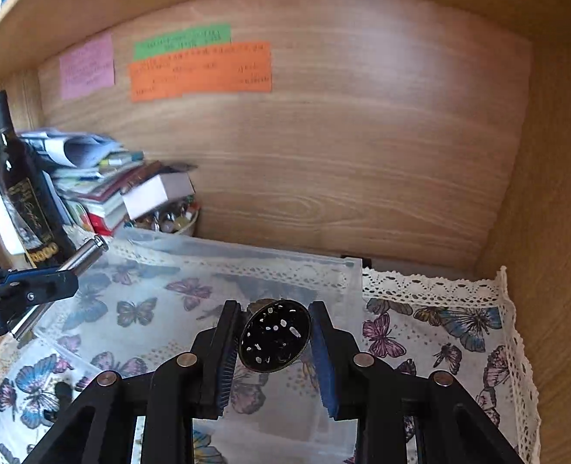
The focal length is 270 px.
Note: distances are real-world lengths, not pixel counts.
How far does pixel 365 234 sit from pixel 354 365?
0.300 m

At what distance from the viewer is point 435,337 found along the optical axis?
0.773ft

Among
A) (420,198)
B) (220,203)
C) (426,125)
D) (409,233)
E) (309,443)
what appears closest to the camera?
(309,443)

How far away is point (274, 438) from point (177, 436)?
0.549 feet

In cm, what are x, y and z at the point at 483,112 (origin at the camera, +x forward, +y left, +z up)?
(22.5, -23.2, 14.2)

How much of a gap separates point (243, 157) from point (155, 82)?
167mm

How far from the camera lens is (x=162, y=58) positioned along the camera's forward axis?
267 millimetres

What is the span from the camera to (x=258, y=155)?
0.328 metres

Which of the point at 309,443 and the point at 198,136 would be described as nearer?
the point at 309,443

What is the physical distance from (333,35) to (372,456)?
0.321 m

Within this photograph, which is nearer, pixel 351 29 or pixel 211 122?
pixel 351 29

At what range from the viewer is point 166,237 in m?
0.259

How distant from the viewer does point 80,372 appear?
0.182m

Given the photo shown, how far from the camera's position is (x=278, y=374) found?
0.695ft

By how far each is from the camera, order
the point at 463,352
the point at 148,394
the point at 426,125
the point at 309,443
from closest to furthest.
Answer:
1. the point at 148,394
2. the point at 309,443
3. the point at 463,352
4. the point at 426,125

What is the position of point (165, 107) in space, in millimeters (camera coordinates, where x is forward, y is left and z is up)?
(309, 160, 172)

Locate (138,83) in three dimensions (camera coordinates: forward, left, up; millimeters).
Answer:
(292, 201, 213)

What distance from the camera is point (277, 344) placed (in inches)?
4.15

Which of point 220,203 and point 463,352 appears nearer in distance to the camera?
point 463,352

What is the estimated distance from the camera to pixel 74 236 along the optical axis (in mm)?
300

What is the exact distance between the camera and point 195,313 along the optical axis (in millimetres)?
264

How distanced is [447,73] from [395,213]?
0.631ft

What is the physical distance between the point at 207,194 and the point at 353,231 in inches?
8.36
